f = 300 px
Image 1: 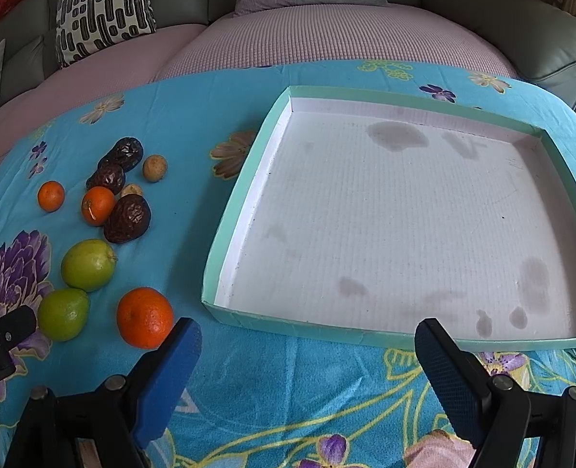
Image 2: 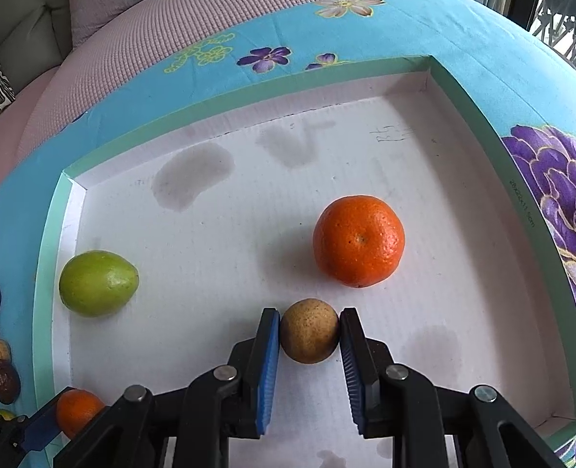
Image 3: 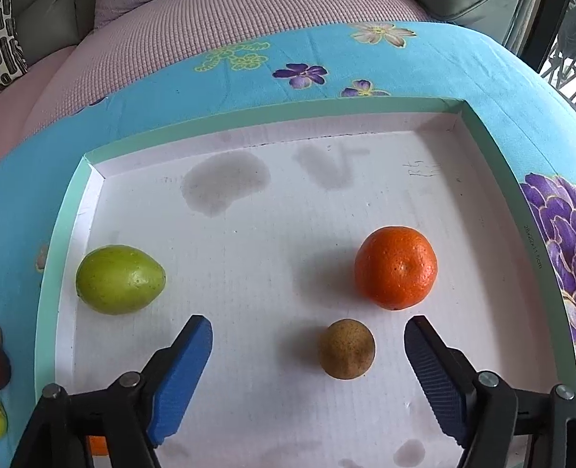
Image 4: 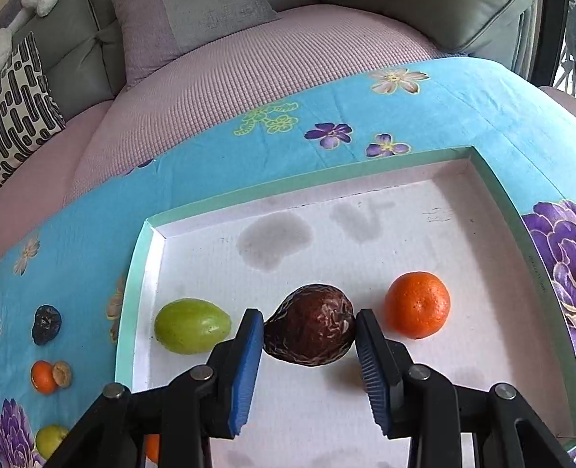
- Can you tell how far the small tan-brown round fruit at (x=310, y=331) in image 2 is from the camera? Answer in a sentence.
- The distance between the lens and the small tan-brown round fruit at (x=310, y=331) in image 2 is 111 mm.
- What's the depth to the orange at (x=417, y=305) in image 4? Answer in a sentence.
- The range from the camera to the orange at (x=417, y=305) in image 4 is 146 mm.
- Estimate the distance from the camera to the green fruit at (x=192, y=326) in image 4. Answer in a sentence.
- The green fruit at (x=192, y=326) in image 4 lies at roughly 175 mm from the camera.
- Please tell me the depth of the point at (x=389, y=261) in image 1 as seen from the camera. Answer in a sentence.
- From the lens, the point at (x=389, y=261) in image 1 is about 188 mm away.
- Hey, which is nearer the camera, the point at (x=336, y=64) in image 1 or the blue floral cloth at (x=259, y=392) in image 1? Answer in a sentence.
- Depth-wise, of the point at (x=336, y=64) in image 1 and the blue floral cloth at (x=259, y=392) in image 1, the nearer is the blue floral cloth at (x=259, y=392) in image 1.
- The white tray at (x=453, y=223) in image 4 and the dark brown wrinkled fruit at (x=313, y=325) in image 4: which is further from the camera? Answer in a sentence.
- Of the white tray at (x=453, y=223) in image 4 and the dark brown wrinkled fruit at (x=313, y=325) in image 4, the one with the larger depth is the white tray.
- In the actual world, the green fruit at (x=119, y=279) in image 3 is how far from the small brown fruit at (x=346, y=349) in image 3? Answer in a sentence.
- The real-world distance between the green fruit at (x=119, y=279) in image 3 and the small brown fruit at (x=346, y=349) in image 3 is approximately 114 mm.
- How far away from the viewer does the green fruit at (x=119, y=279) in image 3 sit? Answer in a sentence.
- Seen from the camera, the green fruit at (x=119, y=279) in image 3 lies at a depth of 132 mm.
